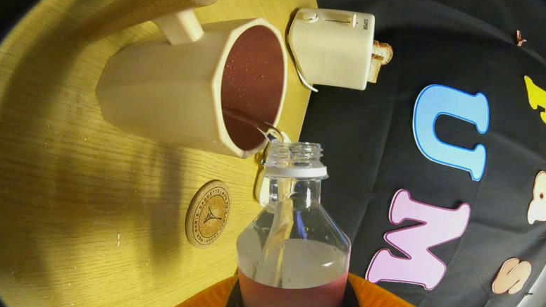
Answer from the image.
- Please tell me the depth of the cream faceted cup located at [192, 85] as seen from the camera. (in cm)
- Around 8 cm.
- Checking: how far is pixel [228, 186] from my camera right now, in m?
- 0.30 m, roughly.
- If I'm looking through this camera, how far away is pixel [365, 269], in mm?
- Close to 580 mm.
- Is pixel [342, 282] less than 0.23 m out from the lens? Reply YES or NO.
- YES
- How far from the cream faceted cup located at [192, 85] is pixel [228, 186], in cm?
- Just about 24 cm.
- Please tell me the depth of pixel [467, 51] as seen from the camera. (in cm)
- Roughly 57 cm.
